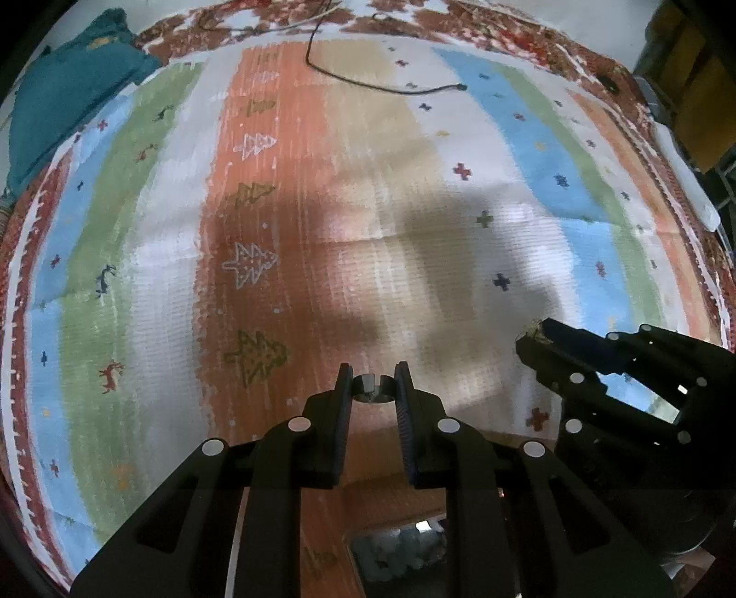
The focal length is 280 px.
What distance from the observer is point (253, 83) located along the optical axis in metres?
0.25

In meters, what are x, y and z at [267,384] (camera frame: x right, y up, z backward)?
(-0.065, -0.050, -0.161)

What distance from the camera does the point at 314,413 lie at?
3.43 inches

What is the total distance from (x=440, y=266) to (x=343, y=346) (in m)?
0.09

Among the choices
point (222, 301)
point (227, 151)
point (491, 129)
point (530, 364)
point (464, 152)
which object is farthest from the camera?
point (491, 129)

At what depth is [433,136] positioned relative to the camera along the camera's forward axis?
0.25 m

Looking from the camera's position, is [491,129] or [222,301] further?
[491,129]

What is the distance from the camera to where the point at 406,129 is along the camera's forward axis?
0.25 meters

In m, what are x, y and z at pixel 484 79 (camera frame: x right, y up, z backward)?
(0.174, 0.350, -0.314)

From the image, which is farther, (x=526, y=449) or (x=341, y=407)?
(x=341, y=407)

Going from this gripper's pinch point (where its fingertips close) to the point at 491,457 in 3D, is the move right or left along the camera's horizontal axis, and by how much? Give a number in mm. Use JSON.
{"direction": "right", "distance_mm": 32}

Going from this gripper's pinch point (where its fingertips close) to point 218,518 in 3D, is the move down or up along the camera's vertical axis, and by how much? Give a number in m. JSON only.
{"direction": "down", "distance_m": 0.016}

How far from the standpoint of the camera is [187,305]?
0.17m

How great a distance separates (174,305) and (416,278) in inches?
6.95

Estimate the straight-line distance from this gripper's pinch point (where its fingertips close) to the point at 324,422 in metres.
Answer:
0.05

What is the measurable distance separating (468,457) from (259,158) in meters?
0.26

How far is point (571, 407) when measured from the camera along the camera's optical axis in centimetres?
9.0

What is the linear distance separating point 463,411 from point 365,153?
0.23m

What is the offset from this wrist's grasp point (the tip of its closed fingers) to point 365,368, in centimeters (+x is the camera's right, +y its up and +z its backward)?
(-0.5, -0.7, -4.6)

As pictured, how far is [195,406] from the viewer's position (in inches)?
5.83

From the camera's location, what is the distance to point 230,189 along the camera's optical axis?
0.20 m

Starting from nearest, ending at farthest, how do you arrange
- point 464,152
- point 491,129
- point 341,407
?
point 341,407 → point 464,152 → point 491,129

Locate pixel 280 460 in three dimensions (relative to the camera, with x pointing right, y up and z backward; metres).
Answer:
(-0.024, -0.040, -0.062)

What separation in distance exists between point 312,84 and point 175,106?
0.601ft

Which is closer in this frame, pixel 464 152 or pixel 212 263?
pixel 212 263

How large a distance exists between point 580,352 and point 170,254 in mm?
279

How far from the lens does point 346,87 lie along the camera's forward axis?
258 mm
